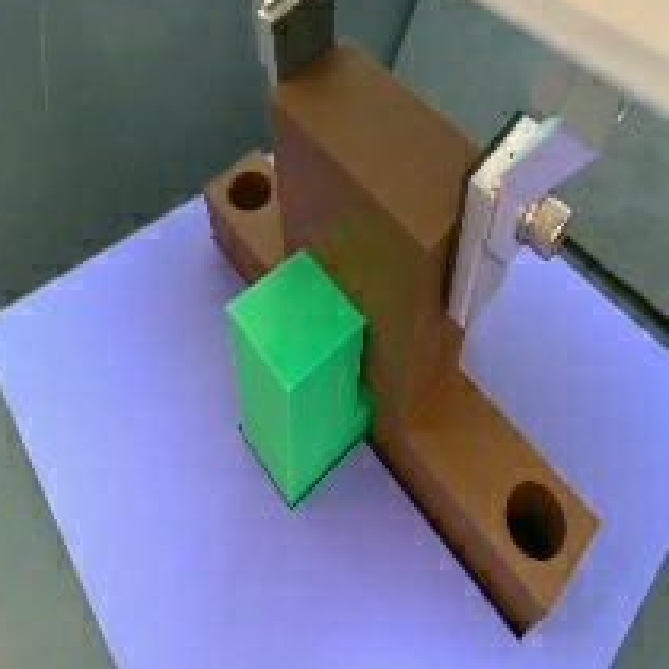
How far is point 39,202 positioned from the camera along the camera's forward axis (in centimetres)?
27.7

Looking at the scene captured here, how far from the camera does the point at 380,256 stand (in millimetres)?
126

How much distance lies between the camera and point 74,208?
0.950 ft

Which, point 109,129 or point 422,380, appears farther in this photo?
point 109,129

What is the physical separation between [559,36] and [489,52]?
1.078 feet

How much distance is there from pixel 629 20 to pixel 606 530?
0.512 ft

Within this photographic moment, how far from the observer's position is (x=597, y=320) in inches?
9.03

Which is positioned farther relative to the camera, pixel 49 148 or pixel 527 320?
pixel 49 148

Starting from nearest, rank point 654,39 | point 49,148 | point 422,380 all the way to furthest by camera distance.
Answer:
point 654,39
point 422,380
point 49,148

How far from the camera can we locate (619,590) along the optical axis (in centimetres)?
16.9

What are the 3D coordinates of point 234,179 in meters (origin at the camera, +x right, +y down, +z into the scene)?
(-0.044, -0.051, 0.219)

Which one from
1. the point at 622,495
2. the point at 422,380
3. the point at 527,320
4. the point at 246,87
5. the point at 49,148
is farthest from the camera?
the point at 246,87

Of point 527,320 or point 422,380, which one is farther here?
point 527,320

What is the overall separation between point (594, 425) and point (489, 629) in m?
0.082

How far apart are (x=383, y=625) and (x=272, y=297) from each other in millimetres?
86

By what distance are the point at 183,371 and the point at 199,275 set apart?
41 mm

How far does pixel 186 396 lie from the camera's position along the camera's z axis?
19.8 cm

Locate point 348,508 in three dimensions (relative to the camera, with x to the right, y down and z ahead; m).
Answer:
(0.005, 0.046, 0.179)

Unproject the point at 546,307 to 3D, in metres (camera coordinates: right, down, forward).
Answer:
(0.101, -0.010, 0.231)

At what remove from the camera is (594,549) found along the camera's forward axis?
17.5 centimetres

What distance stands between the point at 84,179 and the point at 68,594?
169 millimetres

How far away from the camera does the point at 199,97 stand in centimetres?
31.6

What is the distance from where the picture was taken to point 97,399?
19.5 centimetres
